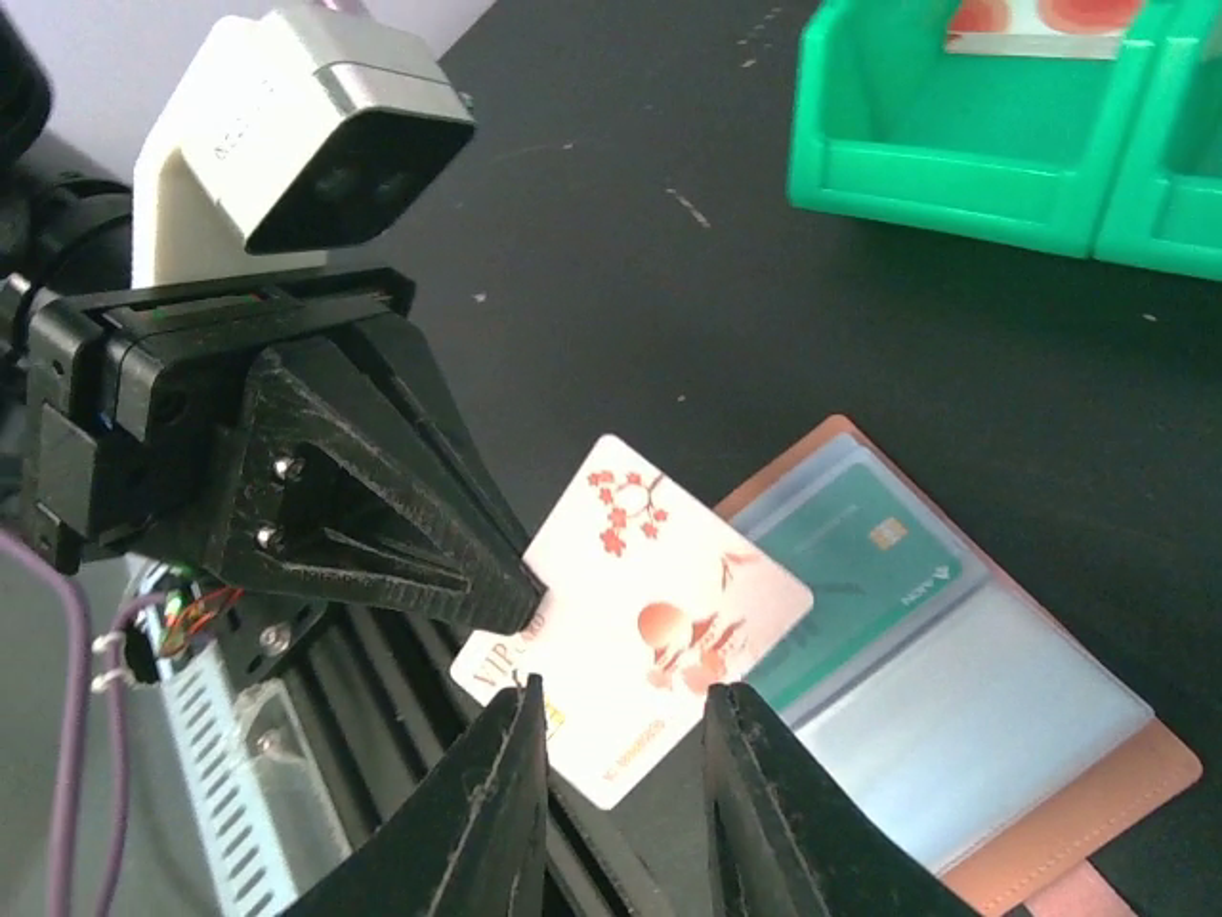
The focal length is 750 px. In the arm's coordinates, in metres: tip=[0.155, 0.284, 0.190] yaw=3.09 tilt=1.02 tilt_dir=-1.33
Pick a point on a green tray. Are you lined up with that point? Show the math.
Green tray: pixel (1165, 214)
Going straight down, the gripper lands at: (858, 811)
Offset right in the image ≈ 0.128 m
Offset up in the image ≈ 0.166 m
Image right, in the arm's axes = (cos(yaw), sin(yaw)) = (cos(3.09), sin(3.09)) = (-0.999, 0.052)
Image up, in the arm's axes = (-sin(yaw), cos(yaw)) = (-0.052, -0.999)
Move = offset right · image right + offset up · image up = 0.128 · (-0.999, 0.052) + 0.166 · (-0.052, -0.999) = (-0.137, -0.159) m
Target = tip + move = (0.155, 0.284) + (-0.137, -0.159) = (0.018, 0.125) m
Distance to move = √((-0.137)² + (-0.159)²) = 0.210 m
Lined up (within 0.02 m)? 0.210 ≥ 0.02, so no
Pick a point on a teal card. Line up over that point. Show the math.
Teal card: pixel (871, 558)
Going straight down, the gripper lands at: (858, 811)
Offset right in the image ≈ 0.019 m
Offset up in the image ≈ 0.079 m
Image right, in the arm's axes = (cos(yaw), sin(yaw)) = (cos(3.09), sin(3.09)) = (-0.999, 0.052)
Image up, in the arm's axes = (-sin(yaw), cos(yaw)) = (-0.052, -0.999)
Move = offset right · image right + offset up · image up = 0.019 · (-0.999, 0.052) + 0.079 · (-0.052, -0.999) = (-0.023, -0.078) m
Target = tip + move = (0.155, 0.284) + (-0.023, -0.078) = (0.132, 0.206) m
Distance to move = √((-0.023)² + (-0.078)²) = 0.081 m
Lined up already (within 0.02 m)? 0.081 ≥ 0.02, so no
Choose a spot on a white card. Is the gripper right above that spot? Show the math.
White card: pixel (663, 606)
Going straight down, the gripper lands at: (858, 811)
Offset right in the image ≈ -0.015 m
Offset up in the image ≈ 0.033 m
Image right, in the arm's axes = (cos(yaw), sin(yaw)) = (cos(3.09), sin(3.09)) = (-0.999, 0.052)
Image up, in the arm's axes = (-sin(yaw), cos(yaw)) = (-0.052, -0.999)
Move = offset right · image right + offset up · image up = -0.015 · (-0.999, 0.052) + 0.033 · (-0.052, -0.999) = (0.013, -0.034) m
Target = tip + move = (0.155, 0.284) + (0.013, -0.034) = (0.168, 0.250) m
Distance to move = √(0.013² + (-0.034)²) = 0.036 m
Lined up (within 0.02 m)? 0.036 ≥ 0.02, so no
